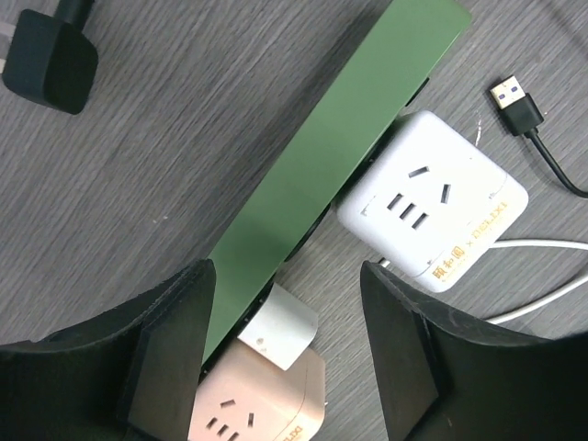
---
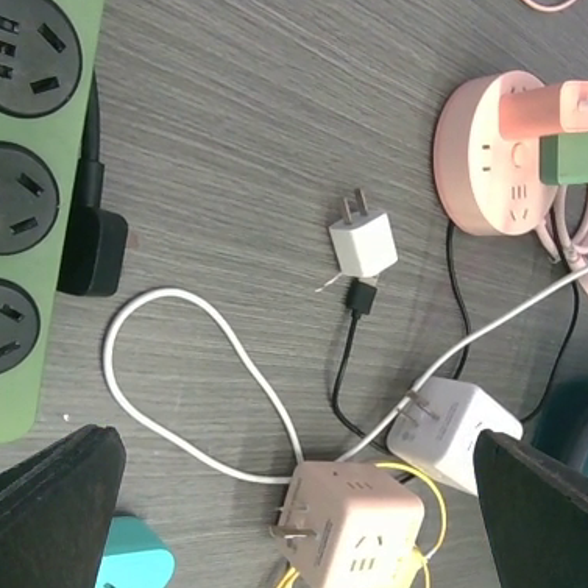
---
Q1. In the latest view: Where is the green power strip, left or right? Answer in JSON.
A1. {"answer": "left"}

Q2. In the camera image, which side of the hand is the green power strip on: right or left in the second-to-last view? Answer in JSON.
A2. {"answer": "right"}

